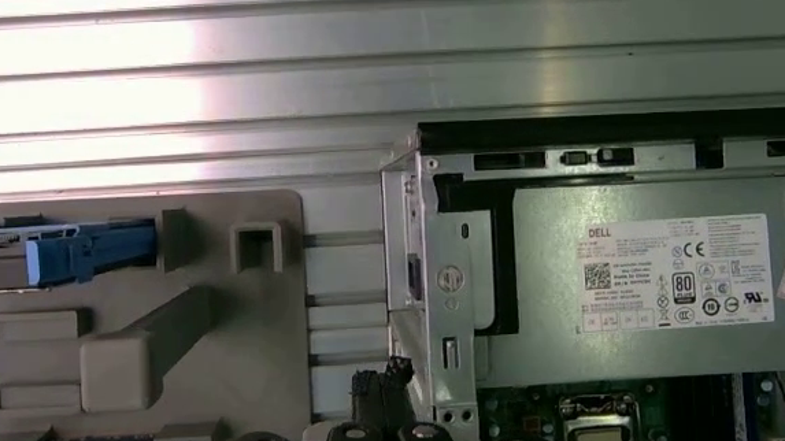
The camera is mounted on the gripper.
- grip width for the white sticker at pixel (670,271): 42 millimetres
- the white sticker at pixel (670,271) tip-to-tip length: 75 millimetres
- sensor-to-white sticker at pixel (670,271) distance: 208 millimetres
